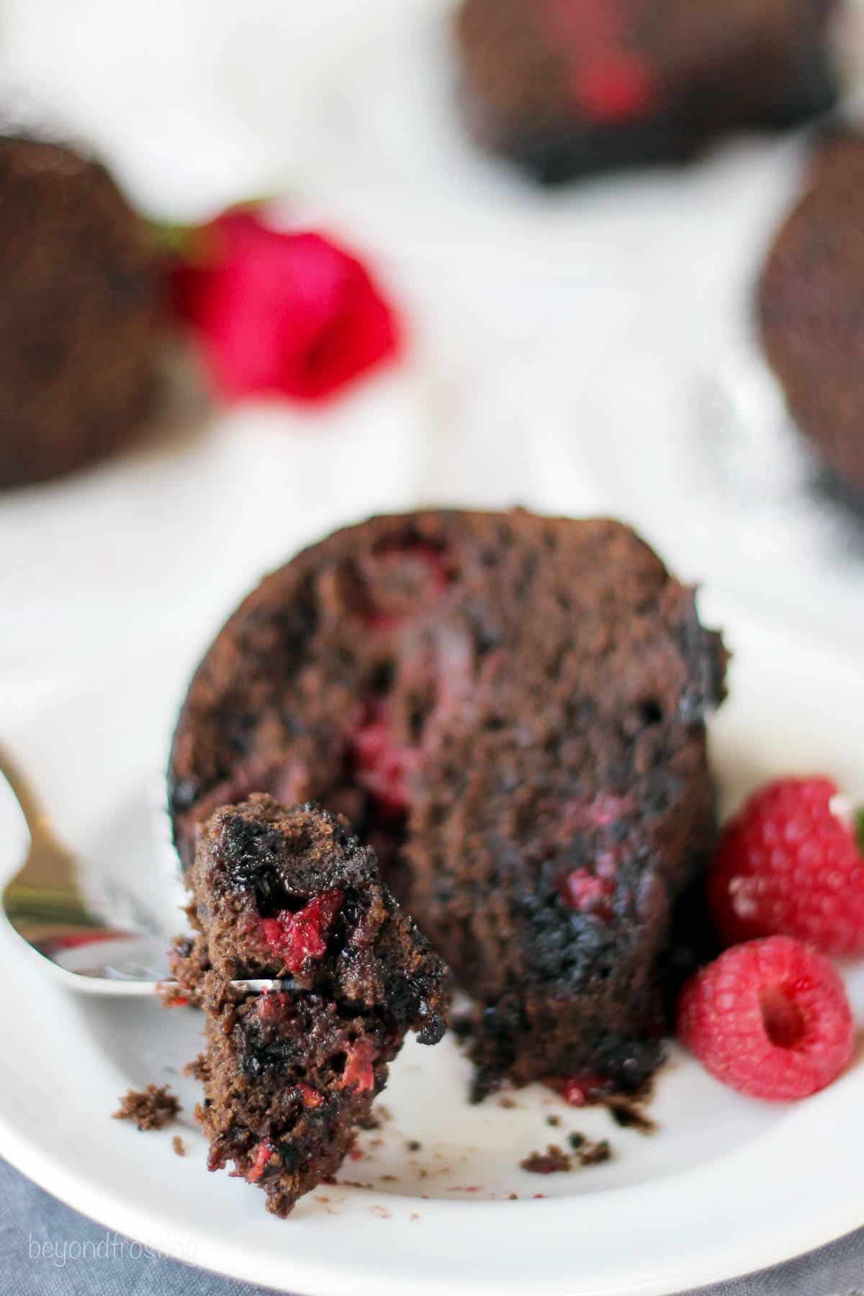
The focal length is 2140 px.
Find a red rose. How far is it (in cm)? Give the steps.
Position in the image: (283, 310)
Opposite edges: (179, 266), (389, 356)
Size in pixels = sqrt((389 - 179)^2 + (356 - 266)^2) = 228 px
Actual size ≈ 4.5 cm
Distance = focal length * actual size / size in pixels = 2140 * 4.5 / 228 = 42.2 cm
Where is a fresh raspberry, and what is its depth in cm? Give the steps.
Position in the image: (768, 1019)
Opposite edges: (682, 993), (852, 1045)
Size in pixels = sqrt((852 - 682)^2 + (1045 - 993)^2) = 178 px
Actual size ≈ 2.1 cm
Distance = focal length * actual size / size in pixels = 2140 * 2.1 / 178 = 25.2 cm
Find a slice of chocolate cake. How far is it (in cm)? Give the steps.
Position in the image: (489, 757)
Opposite edges: (322, 543), (659, 1056)
Size in pixels = sqrt((659 - 322)^2 + (1056 - 543)^2) = 614 px
Actual size ≈ 8.0 cm
Distance = focal length * actual size / size in pixels = 2140 * 8.0 / 614 = 27.9 cm
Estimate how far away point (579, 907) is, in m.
0.265
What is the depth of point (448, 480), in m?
0.412
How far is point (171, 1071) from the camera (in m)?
0.256
